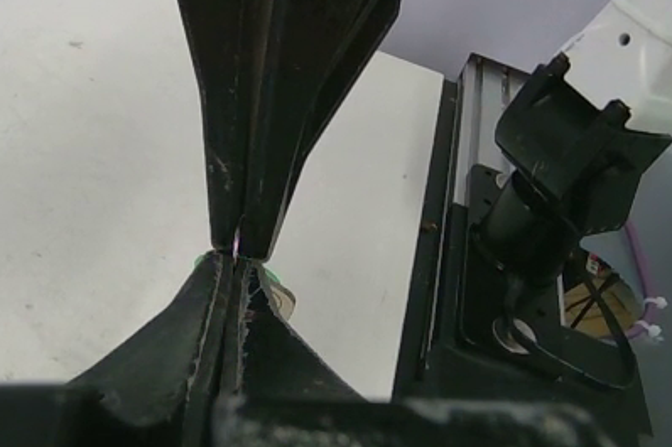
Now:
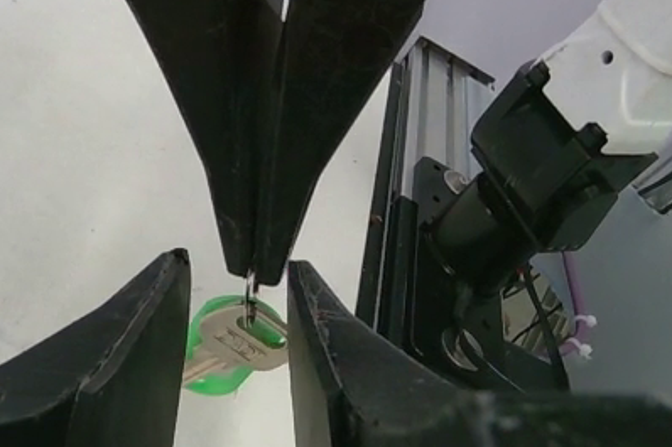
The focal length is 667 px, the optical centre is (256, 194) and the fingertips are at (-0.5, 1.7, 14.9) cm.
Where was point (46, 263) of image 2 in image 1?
[125, 287]
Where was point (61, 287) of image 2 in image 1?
[138, 305]
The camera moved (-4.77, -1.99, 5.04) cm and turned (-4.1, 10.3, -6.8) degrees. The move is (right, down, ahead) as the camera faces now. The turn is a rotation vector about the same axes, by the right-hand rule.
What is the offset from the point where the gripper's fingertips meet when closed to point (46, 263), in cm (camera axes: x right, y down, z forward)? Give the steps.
In image 1: (125, 287)
Lens distortion: small
Without the rotation = (125, 287) rotated by (4.1, -10.3, 6.8) degrees = (-12, 218)
Shift in x = -12 - 46 = -58 px
Pixels from centre = -12 - 256 = -268 px
Depth = (focal length · move right - pixels from centre · move ahead) / shift = (667 · (-4.77) - (-268) · 5.04) / (-58) = (-3181.59 - (-1350.72)) / (-58) = -1830.87 / (-58) = 31.6 cm
Right of the camera = (x - centre x) · depth / focal length = (46 - 256) · 31.6 / 667 = -9.9 cm
Down from the camera = (y - centre y) · depth / focal length = (263 - 194) · 31.6 / 667 = 3.3 cm
Offset = (right, down, depth) - fingertips = (-9.9, 3.3, 31.6) - (-0.5, 1.7, 14.9) = (-9.4, 1.6, 16.7) cm
If I closed now, would that point be between the fingertips? no
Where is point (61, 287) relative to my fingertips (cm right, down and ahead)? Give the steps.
In image 1: (138, 305)
Lens distortion: small
Without the rotation = (138, 305) rotated by (4.1, -10.3, 6.8) degrees = (0, 238)
Shift in x = 0 - 61 = -61 px
Pixels from centre = 0 - 256 = -256 px
Depth = (focal length · move right - pixels from centre · move ahead) / shift = (667 · (-4.77) - (-256) · 5.04) / (-61) = (-3181.59 - (-1290.24)) / (-61) = -1891.35 / (-61) = 31.0 cm
Right of the camera = (x - centre x) · depth / focal length = (61 - 256) · 31.0 / 667 = -9.1 cm
Down from the camera = (y - centre y) · depth / focal length = (287 - 194) · 31.0 / 667 = 4.3 cm
Offset = (right, down, depth) - fingertips = (-9.1, 4.3, 31.0) - (-0.5, 1.7, 14.9) = (-8.6, 2.6, 16.1) cm
If I closed now, would that point be between the fingertips? no
